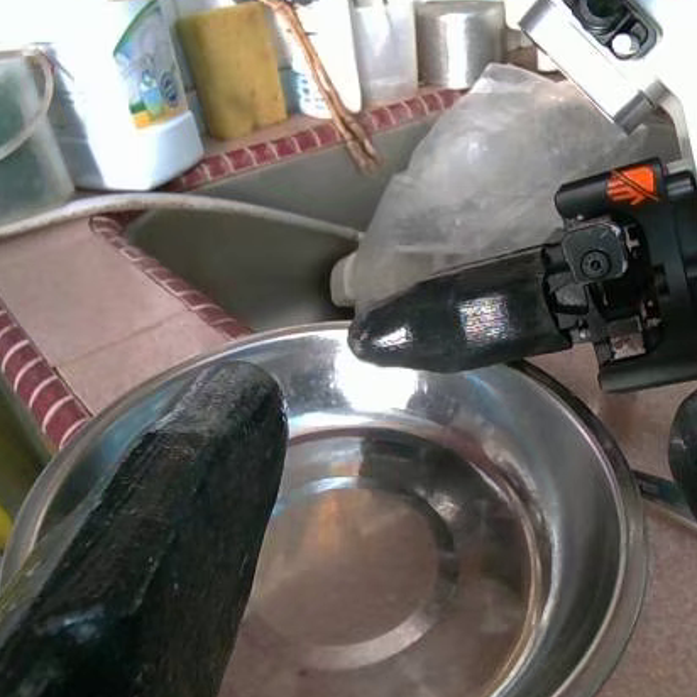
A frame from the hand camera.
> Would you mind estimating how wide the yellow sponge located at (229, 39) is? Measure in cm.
6.5 cm
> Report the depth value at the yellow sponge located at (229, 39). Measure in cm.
51.6 cm
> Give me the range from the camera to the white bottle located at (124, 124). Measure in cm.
42.6 cm
